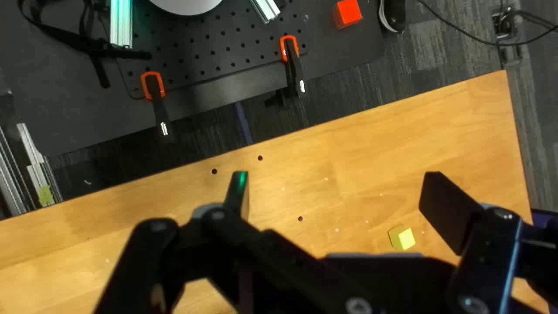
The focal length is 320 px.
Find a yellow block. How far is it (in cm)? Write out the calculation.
Location: (402, 238)
Edges: (390, 242), (413, 234)
Apparent size = √((413 - 390)² + (242 - 234)²) = 24 px
Physical size ≈ 4.7 cm
Depth = focal length · physical size / apparent size = 320 · 4.7 / 24 = 62.7 cm
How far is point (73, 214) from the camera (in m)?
0.491
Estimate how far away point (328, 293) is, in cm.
7.2
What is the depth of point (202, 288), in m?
0.536
